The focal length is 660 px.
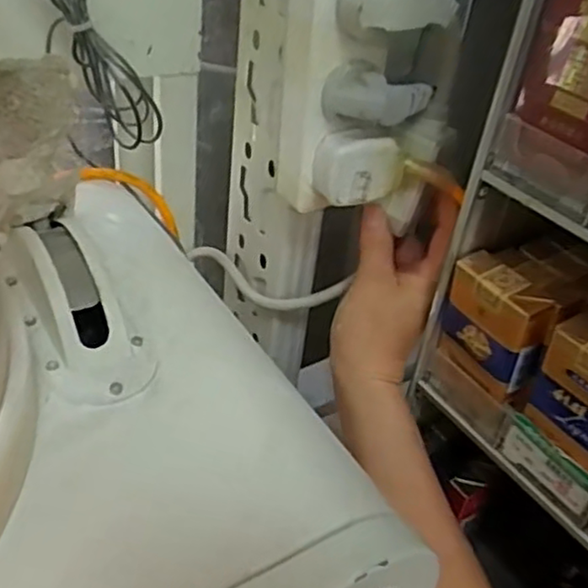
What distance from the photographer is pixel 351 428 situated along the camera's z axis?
0.405 metres

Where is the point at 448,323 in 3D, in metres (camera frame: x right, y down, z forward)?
(0.094, 0.018, 0.407)

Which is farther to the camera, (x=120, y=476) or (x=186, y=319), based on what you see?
(x=186, y=319)

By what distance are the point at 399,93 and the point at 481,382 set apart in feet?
0.572

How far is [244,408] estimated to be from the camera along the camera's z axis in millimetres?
303

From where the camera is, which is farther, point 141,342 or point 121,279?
point 121,279

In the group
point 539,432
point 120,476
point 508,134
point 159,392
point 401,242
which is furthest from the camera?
point 401,242

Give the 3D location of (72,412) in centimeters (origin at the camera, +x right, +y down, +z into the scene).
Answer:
(-9.4, 5.0, 27.9)

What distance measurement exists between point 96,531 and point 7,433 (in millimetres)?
48

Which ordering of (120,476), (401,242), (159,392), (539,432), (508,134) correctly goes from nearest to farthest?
1. (120,476)
2. (159,392)
3. (508,134)
4. (539,432)
5. (401,242)

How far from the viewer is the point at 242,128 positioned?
46.1cm

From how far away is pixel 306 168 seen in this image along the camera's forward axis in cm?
39.3

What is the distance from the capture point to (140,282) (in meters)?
0.361

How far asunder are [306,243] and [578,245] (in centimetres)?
17.8

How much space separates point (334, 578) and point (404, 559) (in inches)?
1.29

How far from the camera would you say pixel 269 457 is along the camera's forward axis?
0.282 metres

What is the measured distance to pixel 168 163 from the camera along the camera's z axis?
0.506m

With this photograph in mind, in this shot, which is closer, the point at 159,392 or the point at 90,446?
the point at 90,446

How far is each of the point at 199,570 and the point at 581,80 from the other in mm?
256

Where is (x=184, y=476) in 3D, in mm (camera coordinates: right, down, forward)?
(-44, 73, 266)

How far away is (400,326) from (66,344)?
0.661 ft

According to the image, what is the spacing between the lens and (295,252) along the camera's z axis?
0.473 meters

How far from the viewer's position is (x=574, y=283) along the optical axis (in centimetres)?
37.5
